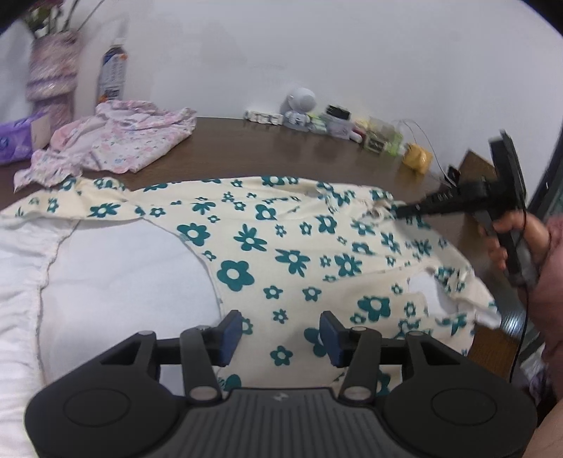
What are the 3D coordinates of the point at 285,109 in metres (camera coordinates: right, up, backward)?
(0.014, 0.444, -0.709)

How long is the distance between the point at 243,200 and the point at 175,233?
0.09 meters

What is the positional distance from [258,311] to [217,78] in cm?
65.0

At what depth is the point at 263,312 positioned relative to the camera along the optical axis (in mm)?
179

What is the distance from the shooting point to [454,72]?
0.81m

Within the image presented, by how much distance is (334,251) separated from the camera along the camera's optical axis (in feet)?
0.84

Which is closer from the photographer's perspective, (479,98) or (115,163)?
(115,163)

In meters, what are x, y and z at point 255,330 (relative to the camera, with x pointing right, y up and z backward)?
(-0.016, -0.049, -0.166)

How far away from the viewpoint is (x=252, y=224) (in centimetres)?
25.4

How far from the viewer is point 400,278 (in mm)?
252

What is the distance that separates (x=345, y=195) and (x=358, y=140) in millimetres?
584

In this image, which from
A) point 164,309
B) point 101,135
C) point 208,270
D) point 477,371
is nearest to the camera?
point 477,371

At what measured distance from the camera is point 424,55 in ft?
2.32

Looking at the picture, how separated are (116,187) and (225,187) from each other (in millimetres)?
126

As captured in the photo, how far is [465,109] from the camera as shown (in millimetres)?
1012

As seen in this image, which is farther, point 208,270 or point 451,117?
point 451,117

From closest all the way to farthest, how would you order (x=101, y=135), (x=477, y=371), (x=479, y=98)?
(x=477, y=371) < (x=101, y=135) < (x=479, y=98)

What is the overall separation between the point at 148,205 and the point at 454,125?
59.10 inches

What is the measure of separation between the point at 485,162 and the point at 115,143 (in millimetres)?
1576

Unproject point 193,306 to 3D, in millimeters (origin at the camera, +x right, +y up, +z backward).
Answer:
(-59, -35, -168)

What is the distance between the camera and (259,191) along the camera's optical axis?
30.9 cm

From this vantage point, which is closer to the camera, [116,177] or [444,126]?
[116,177]

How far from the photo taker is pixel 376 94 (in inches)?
30.66
